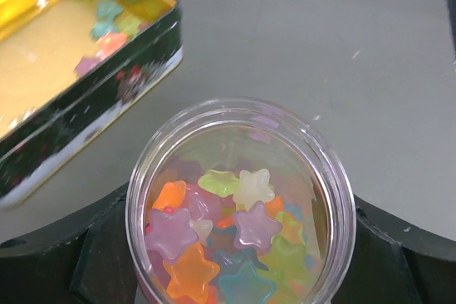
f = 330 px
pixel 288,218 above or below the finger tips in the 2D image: below
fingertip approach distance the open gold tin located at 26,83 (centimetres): 9.9
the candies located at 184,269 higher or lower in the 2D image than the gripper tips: lower
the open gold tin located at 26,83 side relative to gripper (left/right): left
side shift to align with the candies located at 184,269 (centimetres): left 1.6
